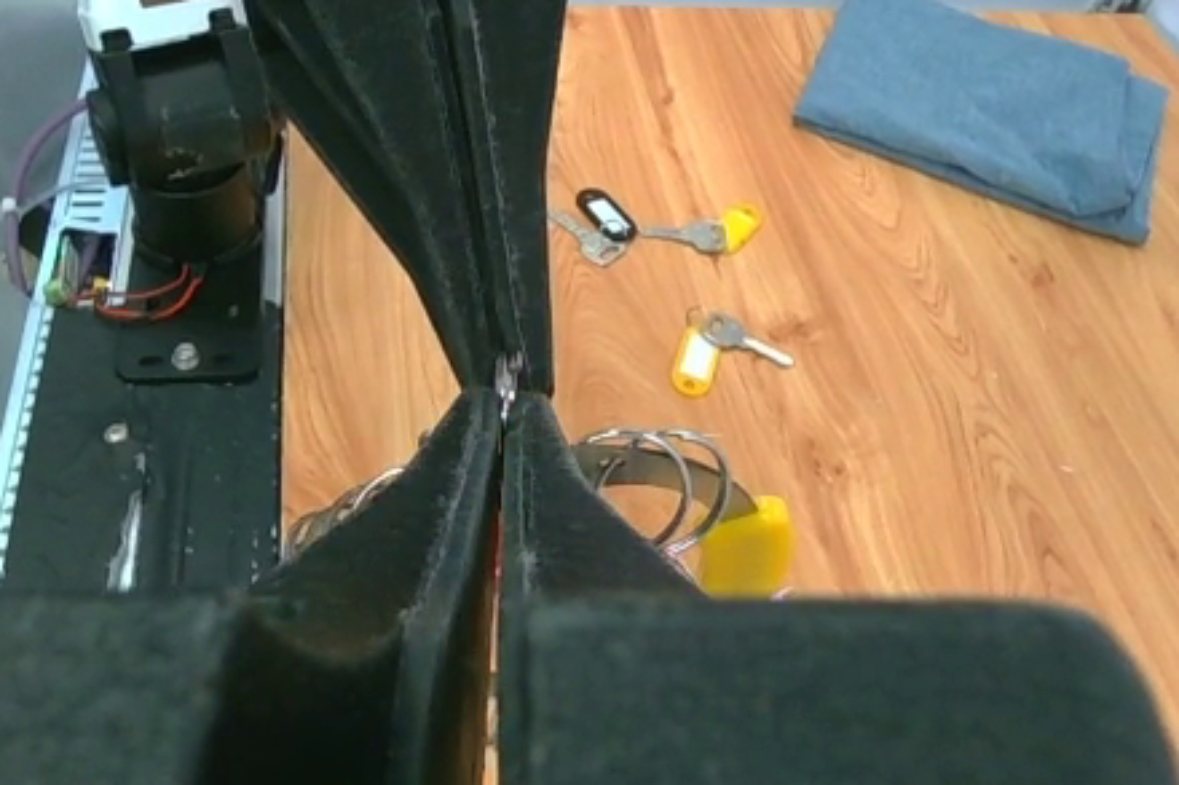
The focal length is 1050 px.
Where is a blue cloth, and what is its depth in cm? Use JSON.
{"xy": [1043, 124], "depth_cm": 73.2}
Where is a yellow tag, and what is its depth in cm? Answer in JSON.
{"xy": [698, 354], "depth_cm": 57.7}
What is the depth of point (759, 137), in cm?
71.4
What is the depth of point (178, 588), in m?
0.456
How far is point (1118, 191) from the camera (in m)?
0.677
